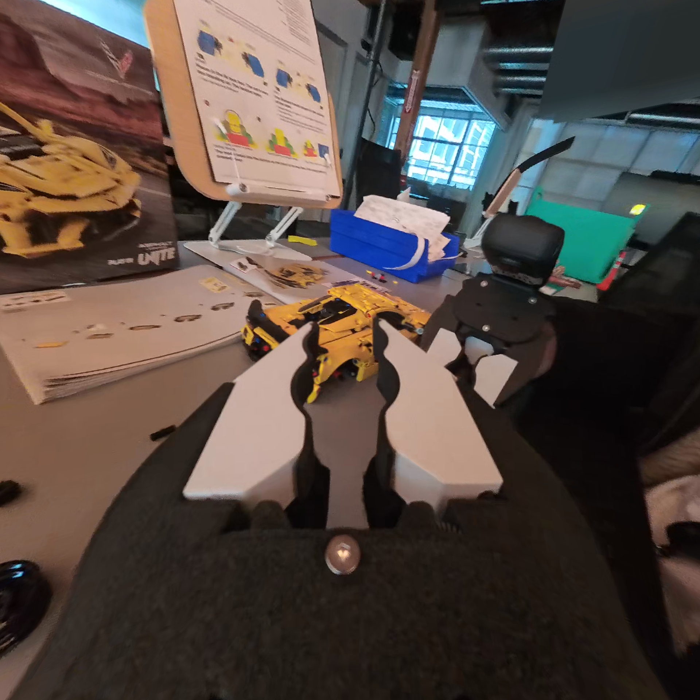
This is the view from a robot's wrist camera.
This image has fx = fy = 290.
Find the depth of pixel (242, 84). 45.1 cm
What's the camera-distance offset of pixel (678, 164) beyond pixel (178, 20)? 438.5 cm
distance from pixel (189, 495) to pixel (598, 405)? 41.7 cm
